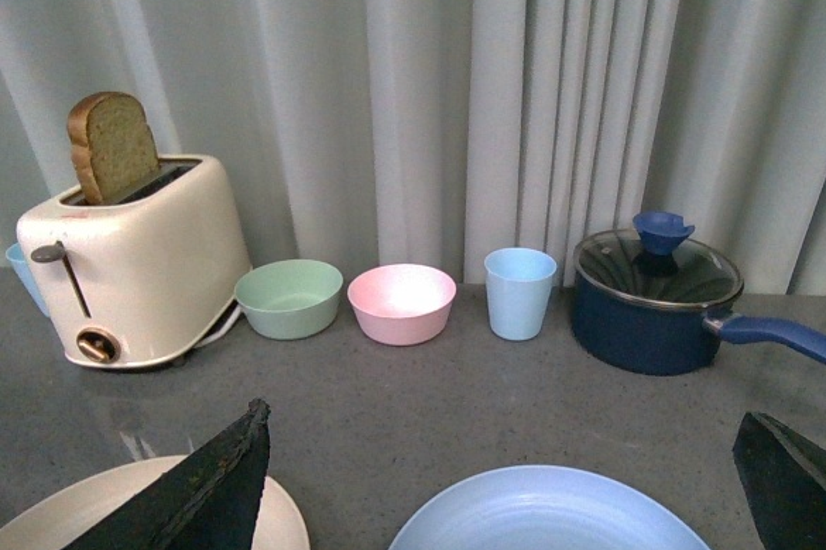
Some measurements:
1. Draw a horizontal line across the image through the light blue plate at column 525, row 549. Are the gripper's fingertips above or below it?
above
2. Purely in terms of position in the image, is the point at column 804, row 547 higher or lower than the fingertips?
lower
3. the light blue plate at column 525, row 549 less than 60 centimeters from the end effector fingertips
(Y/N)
Y
